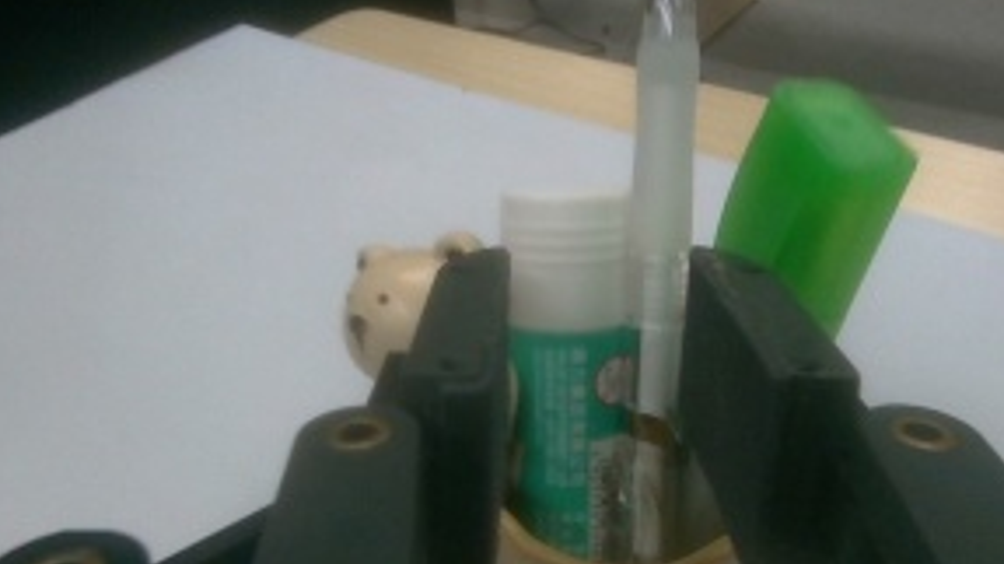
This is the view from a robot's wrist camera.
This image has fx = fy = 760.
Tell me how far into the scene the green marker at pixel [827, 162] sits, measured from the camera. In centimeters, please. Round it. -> Somewhere near 10 cm.
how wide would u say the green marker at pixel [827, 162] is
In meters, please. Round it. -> I'd say 0.02 m.
